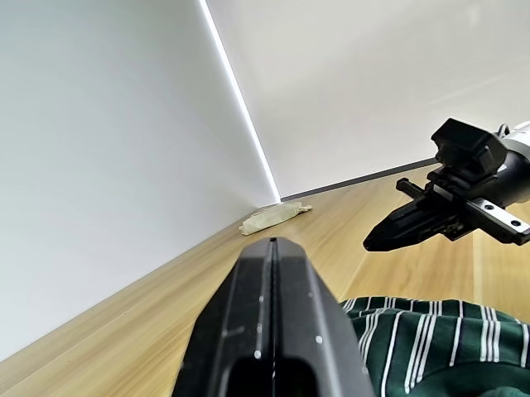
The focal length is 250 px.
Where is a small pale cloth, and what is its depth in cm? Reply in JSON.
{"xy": [284, 211], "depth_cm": 77.4}
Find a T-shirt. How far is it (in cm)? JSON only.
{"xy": [424, 347], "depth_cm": 20.1}
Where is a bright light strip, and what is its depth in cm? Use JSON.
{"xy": [214, 32], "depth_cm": 94.0}
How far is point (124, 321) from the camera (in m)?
0.477
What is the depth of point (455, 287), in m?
0.272
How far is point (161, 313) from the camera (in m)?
0.453
